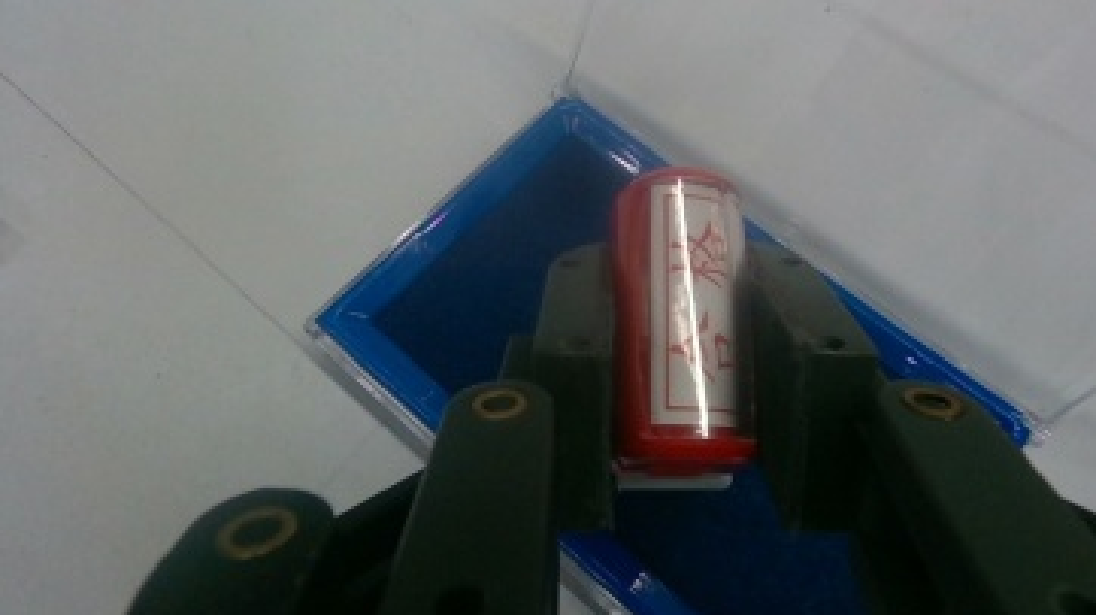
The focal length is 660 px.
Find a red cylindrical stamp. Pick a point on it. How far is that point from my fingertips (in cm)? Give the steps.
Where the fingertips would meet: at (668, 301), depth ~ 11.2 cm
Red cylindrical stamp: at (676, 243), depth ~ 9.6 cm
Ahead = object depth - fingertip depth = 9.6 - 11.2 = -1.6 cm
Right of the fingertips ~ 0.0 cm
Down from the fingertips ~ -0.9 cm
Straight-line distance = sqrt(ahead**2 + right**2 + down**2) = sqrt((-1.6)**2 + 0.0**2 + (-0.9)**2) = 1.8 cm
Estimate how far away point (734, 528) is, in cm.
13.0
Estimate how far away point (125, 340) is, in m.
0.151
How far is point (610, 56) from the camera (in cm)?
19.7
